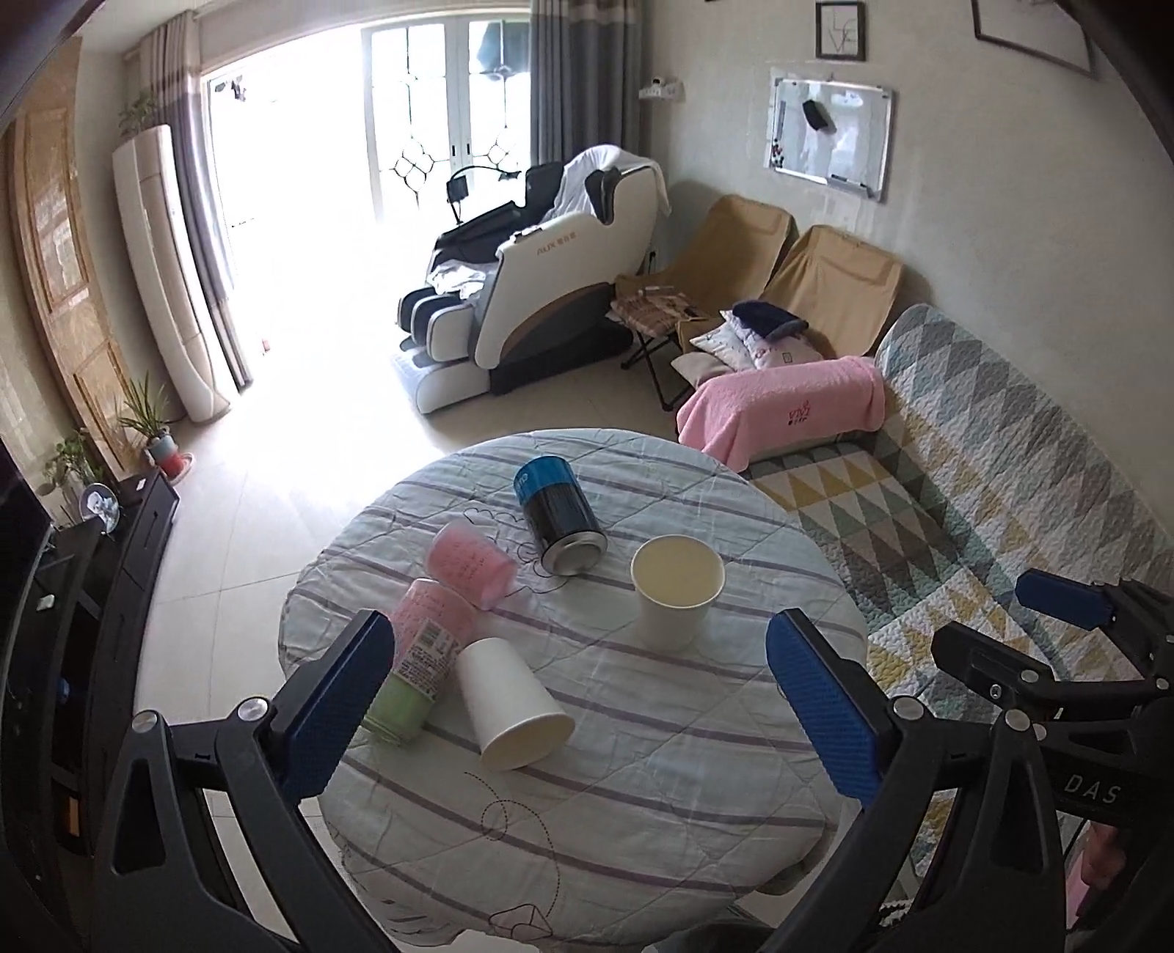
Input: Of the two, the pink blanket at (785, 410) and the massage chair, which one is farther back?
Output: Farther: the massage chair
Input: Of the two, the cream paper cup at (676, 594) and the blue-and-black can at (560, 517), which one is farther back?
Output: Farther: the blue-and-black can
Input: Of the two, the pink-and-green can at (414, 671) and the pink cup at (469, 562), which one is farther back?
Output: Farther: the pink cup
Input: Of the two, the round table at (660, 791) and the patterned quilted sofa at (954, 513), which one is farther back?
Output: Farther: the patterned quilted sofa
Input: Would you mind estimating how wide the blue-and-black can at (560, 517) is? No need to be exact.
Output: I'd put it at 6 centimetres.
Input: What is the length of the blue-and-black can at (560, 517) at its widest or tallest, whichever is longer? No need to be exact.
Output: About 13 centimetres.
